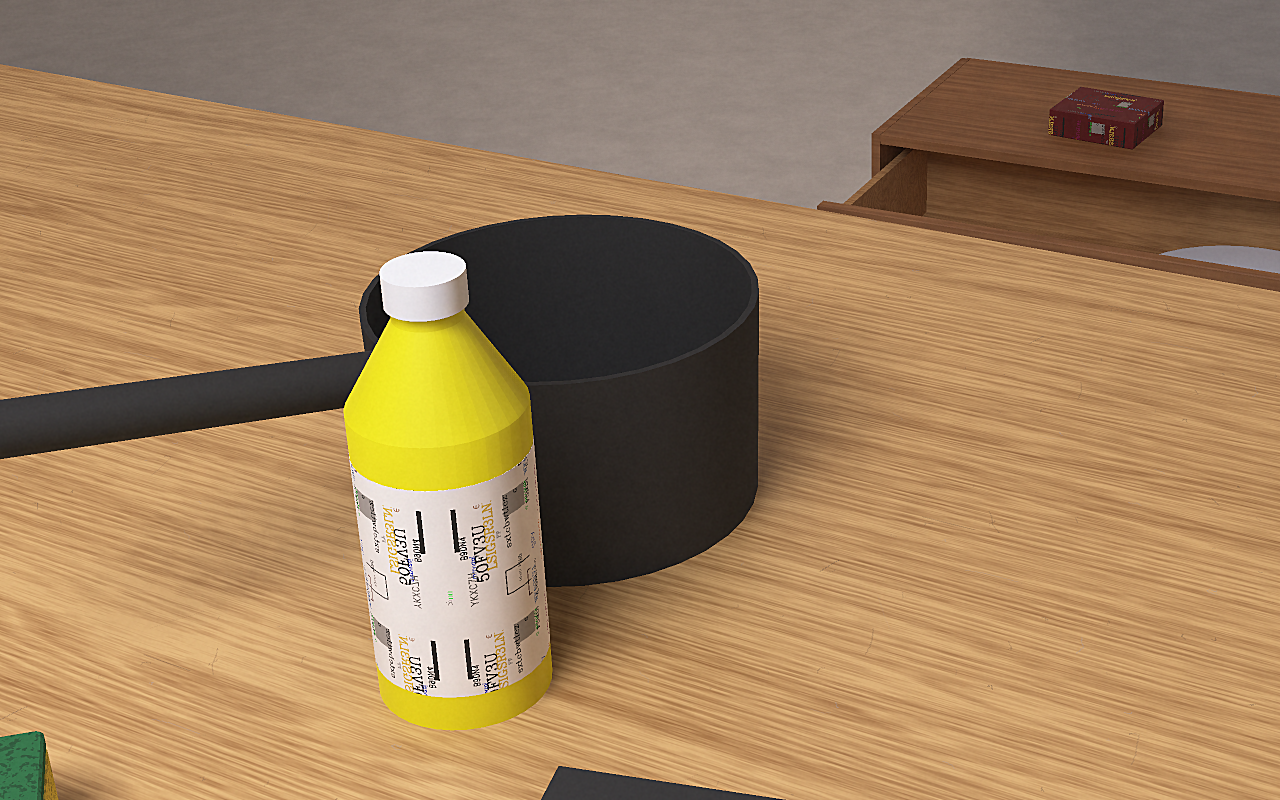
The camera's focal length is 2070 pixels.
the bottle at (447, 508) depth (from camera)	725 millimetres.
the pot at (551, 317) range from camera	975 millimetres.
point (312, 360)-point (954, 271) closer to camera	Point (312, 360).
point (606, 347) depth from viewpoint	980 millimetres.
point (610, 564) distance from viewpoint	850 millimetres.
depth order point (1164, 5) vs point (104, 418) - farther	Point (1164, 5).
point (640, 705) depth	778 millimetres.
